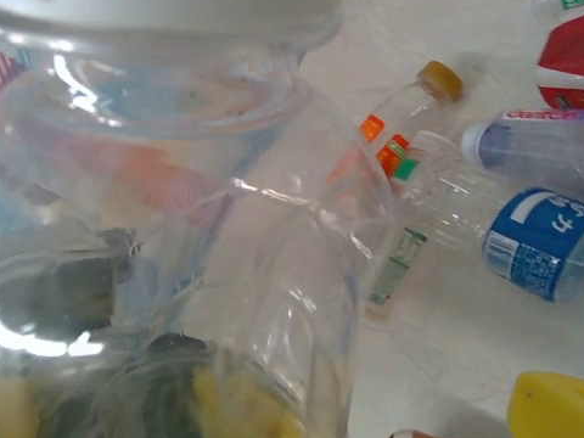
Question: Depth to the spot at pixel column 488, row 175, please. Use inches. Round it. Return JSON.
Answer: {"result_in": 14}

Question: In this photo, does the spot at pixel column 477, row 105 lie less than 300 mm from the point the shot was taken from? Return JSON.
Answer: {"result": false}

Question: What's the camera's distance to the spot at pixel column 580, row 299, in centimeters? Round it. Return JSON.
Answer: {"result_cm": 31}

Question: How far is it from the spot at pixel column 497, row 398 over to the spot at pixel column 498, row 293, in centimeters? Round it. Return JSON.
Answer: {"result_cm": 7}

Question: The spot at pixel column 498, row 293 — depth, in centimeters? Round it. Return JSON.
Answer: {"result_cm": 35}

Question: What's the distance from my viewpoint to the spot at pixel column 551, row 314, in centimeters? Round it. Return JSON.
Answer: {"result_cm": 32}

